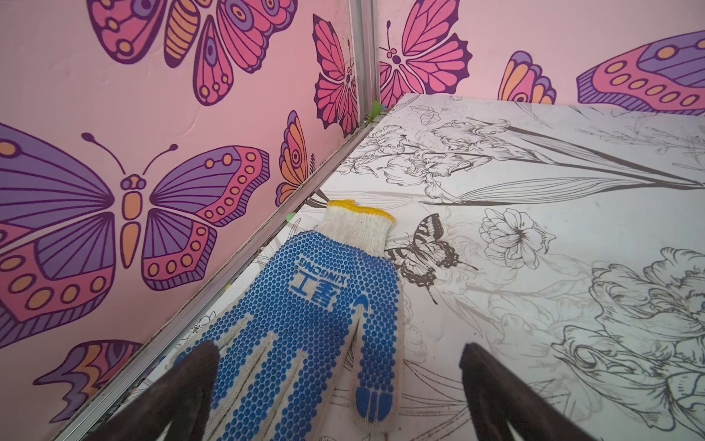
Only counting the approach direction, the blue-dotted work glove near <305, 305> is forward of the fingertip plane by 0.082 m.
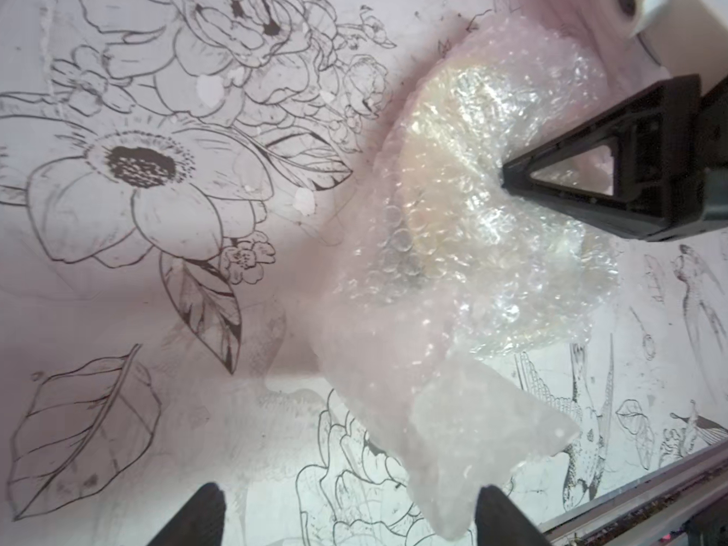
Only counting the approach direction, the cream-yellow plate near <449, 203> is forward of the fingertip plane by 0.126 m.
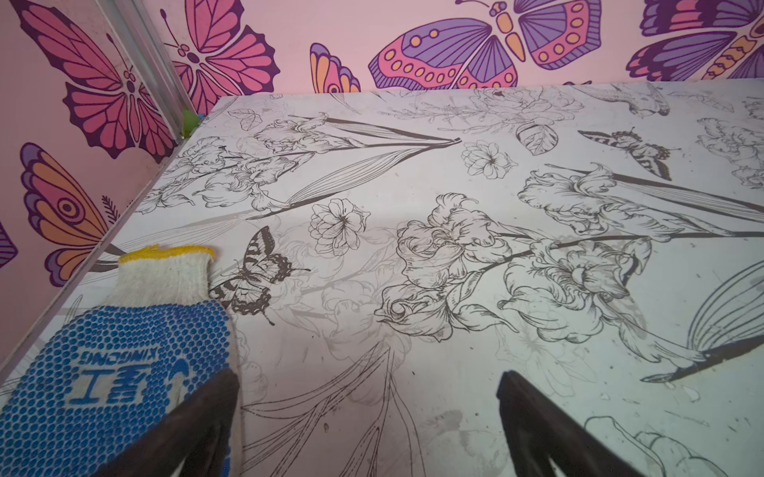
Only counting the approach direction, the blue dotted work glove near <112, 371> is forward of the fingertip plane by 0.046 m.
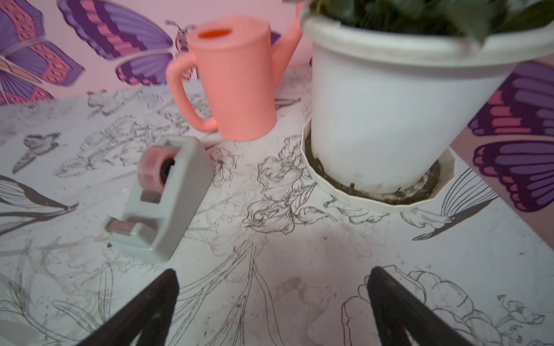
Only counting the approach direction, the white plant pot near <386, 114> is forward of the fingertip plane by 0.075 m.
